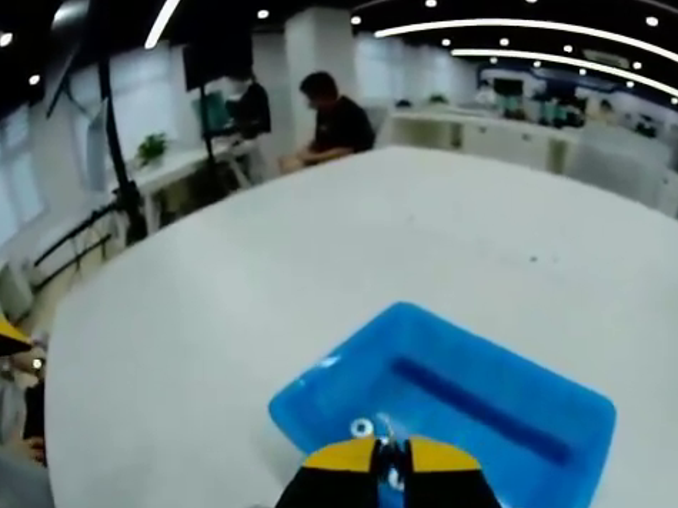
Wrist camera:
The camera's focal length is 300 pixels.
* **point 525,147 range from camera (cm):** 194.0
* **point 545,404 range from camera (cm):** 13.4
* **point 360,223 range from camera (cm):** 47.8
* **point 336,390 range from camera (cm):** 18.5
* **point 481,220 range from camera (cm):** 44.5
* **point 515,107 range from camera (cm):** 394.7
